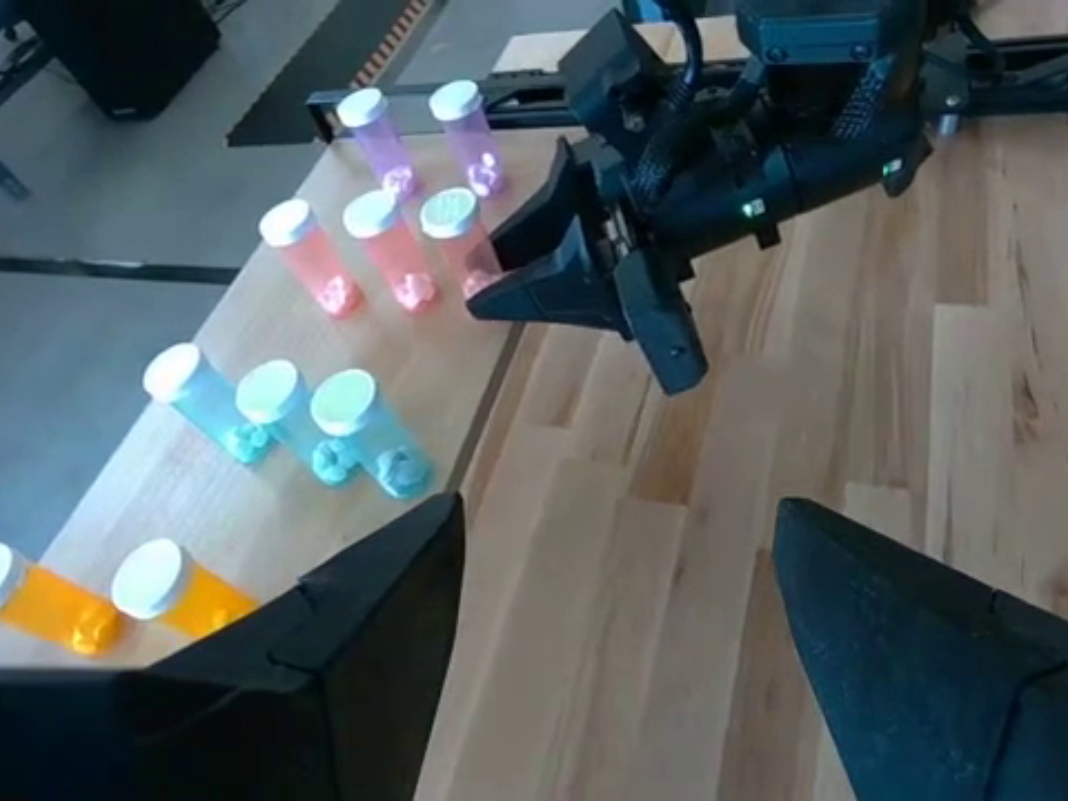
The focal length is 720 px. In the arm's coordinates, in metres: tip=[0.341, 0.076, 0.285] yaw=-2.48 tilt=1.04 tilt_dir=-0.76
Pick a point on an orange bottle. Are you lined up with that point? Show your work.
Orange bottle: pixel (1, 588)
Spot straight below the gripper: below the picture
Error right in the picture ≈ -0.247 m
Error up in the picture ≈ 0.057 m
Picture right, in the arm's axes = (cos(yaw), sin(yaw)) = (cos(-2.48), sin(-2.48)) = (-0.789, -0.614)
Picture up, in the arm's axes = (-sin(yaw), cos(yaw)) = (0.614, -0.789)
Move = error right × picture right + error up × picture up = -0.247 × (-0.789, -0.614) + 0.057 × (0.614, -0.789) = (0.230, 0.107) m
Goal = tip + move = (0.341, 0.076) + (0.230, 0.107) = (0.571, 0.183) m
Distance to move = √(0.230² + 0.107²) = 0.254 m
Lined up (within 0.02 m)? 0.254 ≥ 0.02, so no
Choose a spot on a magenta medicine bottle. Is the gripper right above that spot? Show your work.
Magenta medicine bottle: pixel (457, 101)
Spot straight below the gripper: below the picture
Error right in the picture ≈ -0.089 m
Error up in the picture ≈ 0.305 m
Picture right, in the arm's axes = (cos(yaw), sin(yaw)) = (cos(-2.48), sin(-2.48)) = (-0.789, -0.614)
Picture up, in the arm's axes = (-sin(yaw), cos(yaw)) = (0.614, -0.789)
Move = error right × picture right + error up × picture up = -0.089 × (-0.789, -0.614) + 0.305 × (0.614, -0.789) = (0.257, -0.186) m
Goal = tip + move = (0.341, 0.076) + (0.257, -0.186) = (0.598, -0.110) m
Distance to move = √(0.257² + (-0.186)²) = 0.317 m
Lined up (within 0.02 m)? 0.317 ≥ 0.02, so no
